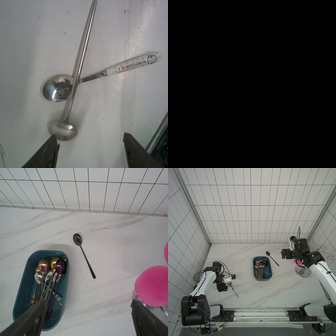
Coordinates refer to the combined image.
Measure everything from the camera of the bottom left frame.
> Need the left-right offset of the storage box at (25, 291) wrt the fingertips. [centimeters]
I'd say 23.4 centimeters left.
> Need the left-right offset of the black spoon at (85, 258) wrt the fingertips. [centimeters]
I'd say 1.4 centimeters left.
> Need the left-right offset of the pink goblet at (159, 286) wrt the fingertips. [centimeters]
I'd say 14.2 centimeters right.
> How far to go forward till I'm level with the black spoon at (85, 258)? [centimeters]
Close to 30.0 centimeters.
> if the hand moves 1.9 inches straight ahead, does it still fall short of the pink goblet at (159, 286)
Yes
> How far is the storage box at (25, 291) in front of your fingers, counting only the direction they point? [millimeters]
188 millimeters from the fingertips.
